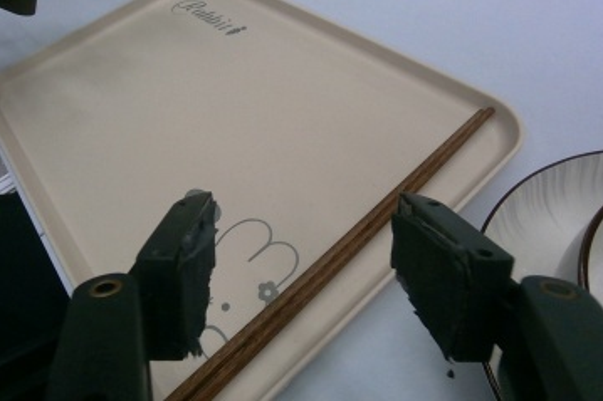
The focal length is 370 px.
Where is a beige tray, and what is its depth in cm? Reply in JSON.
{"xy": [222, 94], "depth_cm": 29.2}
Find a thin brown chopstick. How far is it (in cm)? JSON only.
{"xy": [215, 373], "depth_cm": 17.6}
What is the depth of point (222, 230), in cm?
22.2
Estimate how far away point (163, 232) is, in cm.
8.0
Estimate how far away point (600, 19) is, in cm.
27.6
